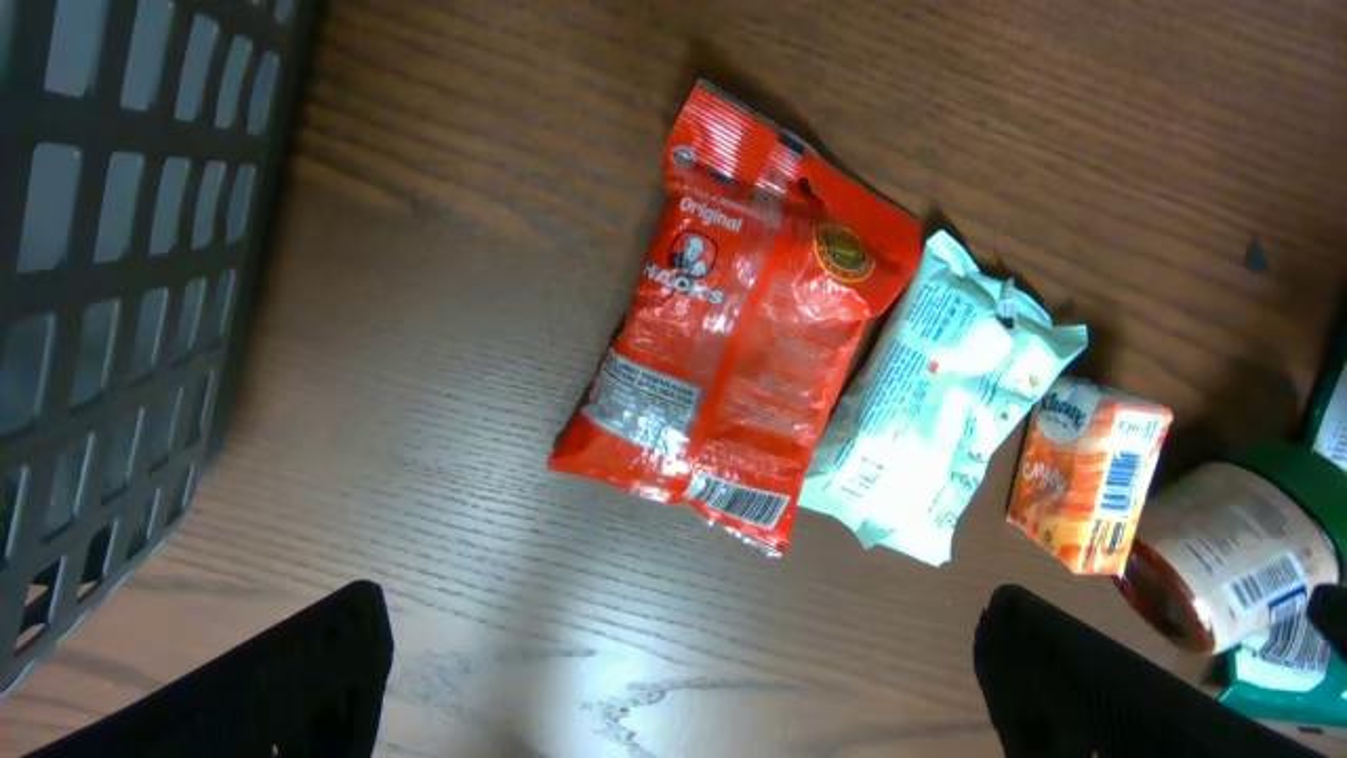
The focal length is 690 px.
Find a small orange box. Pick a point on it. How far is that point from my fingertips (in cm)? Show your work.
Where the fingertips would meet: pixel (670, 622), depth ≈ 9.5 cm
Small orange box: pixel (1097, 430), depth ≈ 27.2 cm
Ahead = object depth − fingertip depth = 27.2 − 9.5 = 17.7 cm
Right of the fingertips ≈ 16.9 cm
Down from the fingertips ≈ -1.4 cm
Distance = √(ahead² + right² + down²) = √(17.7² + 16.9² + (-1.4)²) = 24.5 cm
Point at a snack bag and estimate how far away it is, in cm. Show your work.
Location: (783, 251)
Edge pixels: (676, 501), (813, 149)
Apparent size = √((813 − 676)² + (501 − 149)²) = 378 px
True size ≈ 15.1 cm
Depth = focal length × true size / apparent size = 690 × 15.1 / 378 = 27.6 cm
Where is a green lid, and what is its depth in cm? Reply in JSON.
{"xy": [1289, 464], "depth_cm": 28.9}
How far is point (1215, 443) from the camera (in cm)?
33.0
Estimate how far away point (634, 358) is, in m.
0.266
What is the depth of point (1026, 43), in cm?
28.2
